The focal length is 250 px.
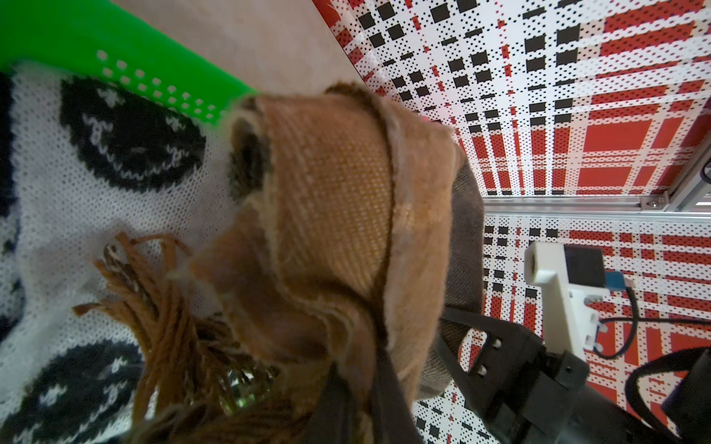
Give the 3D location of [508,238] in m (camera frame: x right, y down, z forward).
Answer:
(0.394, 0.047, 0.652)

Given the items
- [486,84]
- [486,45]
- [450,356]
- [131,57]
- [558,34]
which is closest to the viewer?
[131,57]

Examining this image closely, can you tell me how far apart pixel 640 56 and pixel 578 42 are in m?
0.072

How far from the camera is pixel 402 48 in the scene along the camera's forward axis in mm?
389

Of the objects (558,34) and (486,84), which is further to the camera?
(486,84)

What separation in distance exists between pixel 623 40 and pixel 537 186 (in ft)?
1.099

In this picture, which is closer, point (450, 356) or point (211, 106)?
point (211, 106)

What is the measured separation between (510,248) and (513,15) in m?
0.495

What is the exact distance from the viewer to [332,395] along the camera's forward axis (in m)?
0.068

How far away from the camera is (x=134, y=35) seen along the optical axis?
0.400 feet

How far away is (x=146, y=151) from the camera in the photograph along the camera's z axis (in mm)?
149

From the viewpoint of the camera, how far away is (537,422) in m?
0.146

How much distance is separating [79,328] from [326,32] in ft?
1.252

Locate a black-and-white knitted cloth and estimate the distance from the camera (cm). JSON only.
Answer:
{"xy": [77, 200], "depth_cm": 13.0}

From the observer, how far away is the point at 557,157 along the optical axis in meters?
0.486

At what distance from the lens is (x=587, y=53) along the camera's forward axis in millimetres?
317

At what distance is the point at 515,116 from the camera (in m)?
0.434

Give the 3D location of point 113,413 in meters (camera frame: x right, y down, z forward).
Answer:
(-0.142, 0.106, 0.145)
